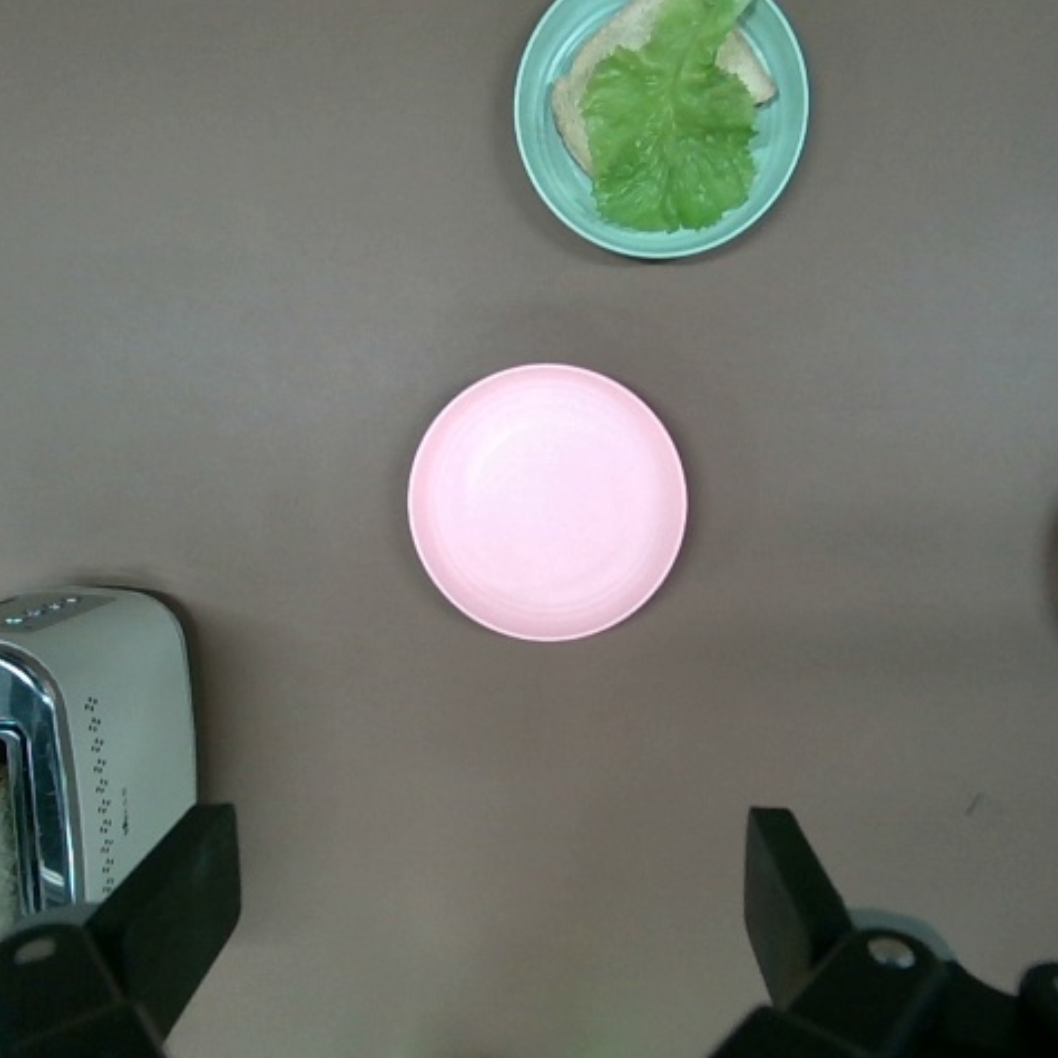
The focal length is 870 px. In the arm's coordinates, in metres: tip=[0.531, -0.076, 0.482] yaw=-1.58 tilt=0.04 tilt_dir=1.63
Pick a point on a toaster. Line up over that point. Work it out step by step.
Toaster: at (56, 689)
Spot straight below the gripper: (558, 559)
Error right in the image ≈ -0.289 m
Error up in the image ≈ -0.054 m
Image right, in the arm's axes = (cos(yaw), sin(yaw)) = (cos(-1.58), sin(-1.58)) = (-0.009, -1.000)
Image up, in the arm's axes = (-sin(yaw), cos(yaw)) = (1.000, -0.009)
Move = error right · image right + error up · image up = -0.289 · (-0.009, -1.000) + (-0.054) · (1.000, -0.009) = (-0.051, 0.289) m
Goal = tip + move = (0.531, -0.076) + (-0.051, 0.289) = (0.480, 0.213) m
Length of the move = √((-0.051)² + 0.289²) = 0.293 m
Lined up before moving (within 0.02 m)? 0.293 ≥ 0.02, so no
